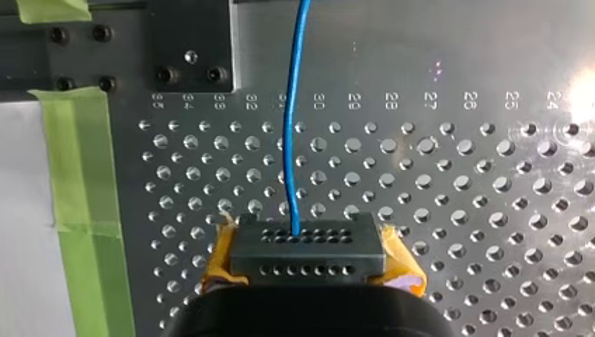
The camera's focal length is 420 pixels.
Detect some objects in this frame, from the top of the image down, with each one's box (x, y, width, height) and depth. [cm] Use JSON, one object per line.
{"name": "black metal bracket", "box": [149, 0, 85, 93], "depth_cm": 24.1}
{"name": "green masking tape", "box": [29, 87, 106, 250], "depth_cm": 27.3}
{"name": "white paper sheet", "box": [0, 103, 76, 234], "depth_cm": 31.8}

